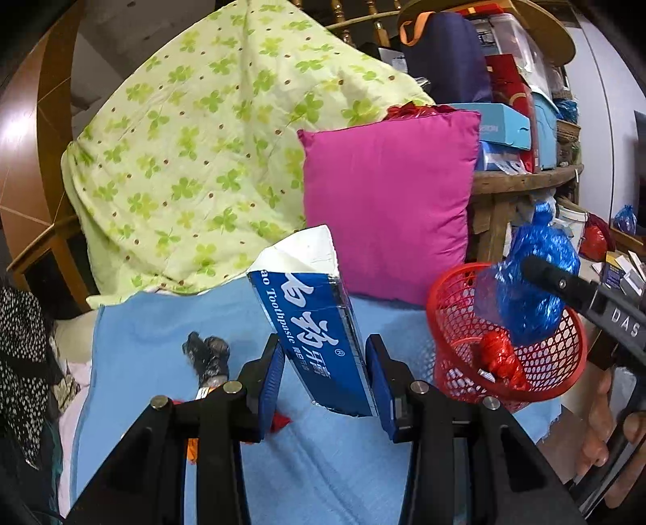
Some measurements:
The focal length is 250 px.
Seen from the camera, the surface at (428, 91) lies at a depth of 529 millimetres.
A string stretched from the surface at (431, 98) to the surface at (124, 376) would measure 1118 millimetres.
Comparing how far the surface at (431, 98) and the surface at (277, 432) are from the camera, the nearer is the surface at (277, 432).
